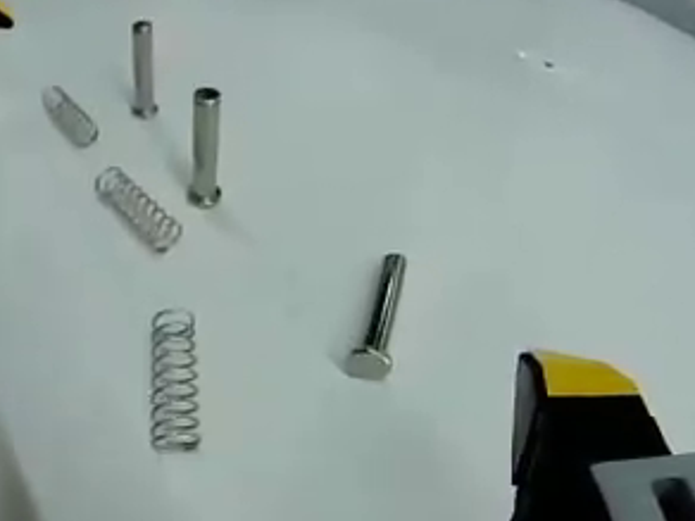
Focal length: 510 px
The camera is separated from pixel (543, 96) by 39.9 centimeters.
Pixel (543, 96) lies at a distance from pixel (520, 258) of about 21.8 centimeters.
The camera depth at pixel (46, 201) is 21.2 centimeters.
The actual distance between pixel (422, 412) and pixel (586, 286) is close to 11.9 centimeters.
Of pixel (560, 136) and pixel (220, 415), the lower depth value goes to pixel (220, 415).
The nearer to the camera, of pixel (422, 412) and pixel (520, 258), is pixel (422, 412).
